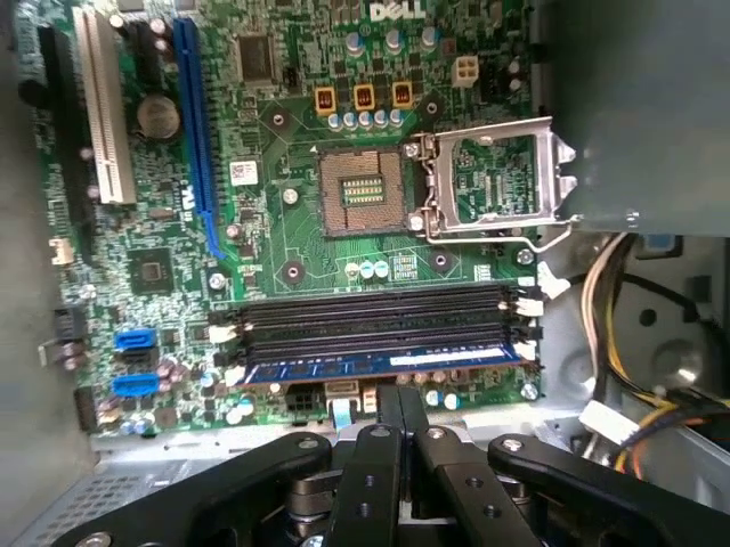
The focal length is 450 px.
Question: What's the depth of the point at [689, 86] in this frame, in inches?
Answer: about 5.1 in

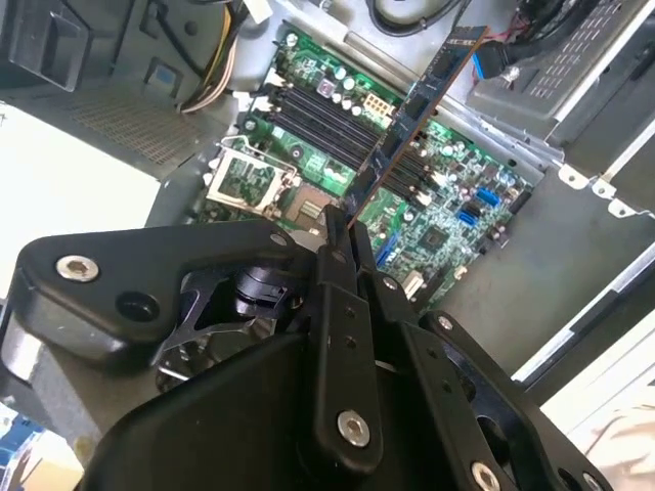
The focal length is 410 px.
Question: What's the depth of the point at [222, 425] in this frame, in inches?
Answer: about 2.4 in

